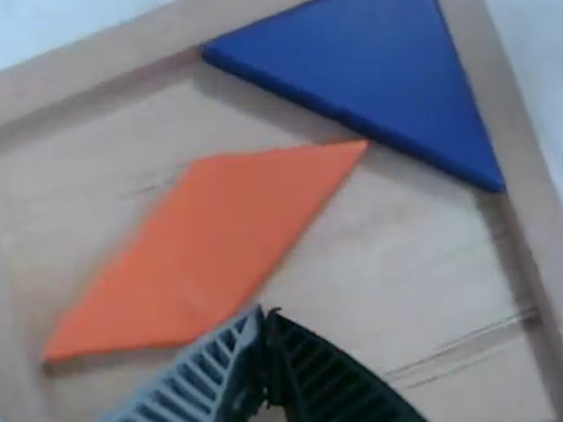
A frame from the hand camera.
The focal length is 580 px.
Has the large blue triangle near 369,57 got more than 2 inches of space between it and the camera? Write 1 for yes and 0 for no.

1

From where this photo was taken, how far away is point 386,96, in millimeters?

Around 116 millimeters.

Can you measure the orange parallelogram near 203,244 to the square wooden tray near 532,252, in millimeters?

Straight line: 69 millimeters.

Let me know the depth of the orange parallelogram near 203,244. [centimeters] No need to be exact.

12 centimeters from the camera.

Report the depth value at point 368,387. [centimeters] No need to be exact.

About 10 centimeters.

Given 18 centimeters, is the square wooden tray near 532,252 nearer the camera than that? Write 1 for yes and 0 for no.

1

